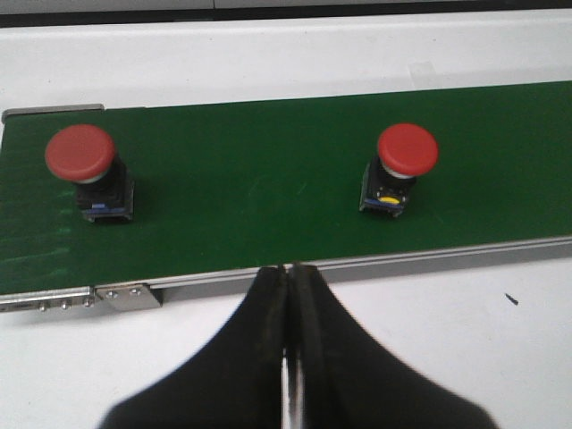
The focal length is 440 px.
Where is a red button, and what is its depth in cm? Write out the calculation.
Position in the image: (407, 147)
Endpoints: (378, 149), (438, 149)
Size in the image = 438 - 378 = 60 px
Real size ≈ 3.5 cm
Depth = focal length * real size / size in the image = 440 * 3.5 / 60 = 25.7 cm
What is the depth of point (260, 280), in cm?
10.9
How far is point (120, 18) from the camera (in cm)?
49.4
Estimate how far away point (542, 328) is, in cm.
37.6
